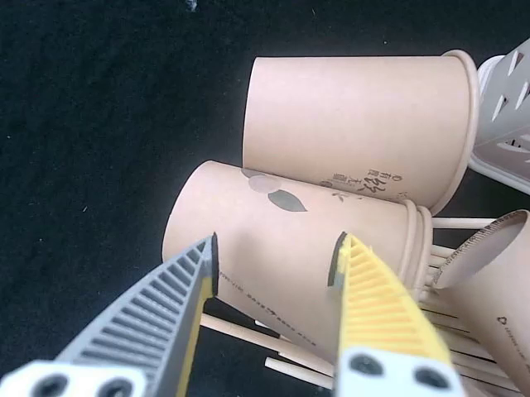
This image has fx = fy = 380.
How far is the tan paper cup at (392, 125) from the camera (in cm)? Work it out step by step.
Real size ≈ 9.0 cm
Edges: (247, 108), (475, 135)
Apparent size = √((475 − 247)² + (135 − 108)²) = 230 px
Distance from the camera = focal length × real size ÷ apparent size = 380 × 9.0 ÷ 230 = 14.9 cm
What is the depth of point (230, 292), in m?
0.154
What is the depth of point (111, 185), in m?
0.200
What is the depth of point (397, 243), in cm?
13.6
